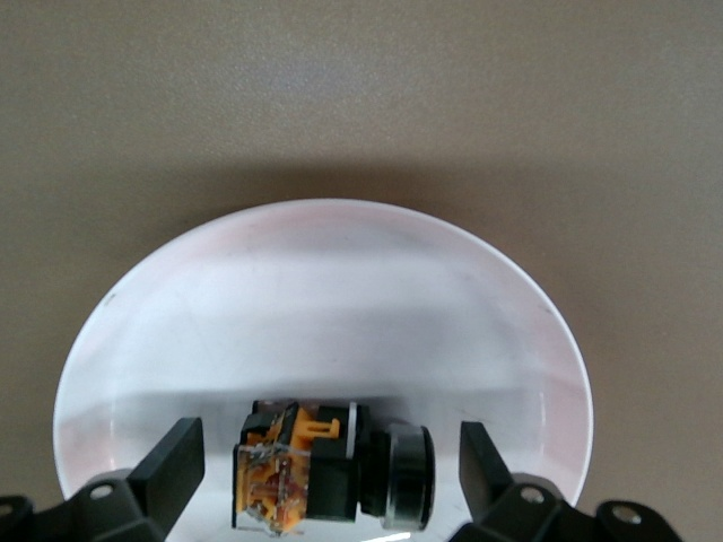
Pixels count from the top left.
The gripper tips — how far from the orange switch seen at (328, 463)?
24 millimeters

How far does the camera sit from the pale pink plate seen at (328, 282)?
151 millimeters

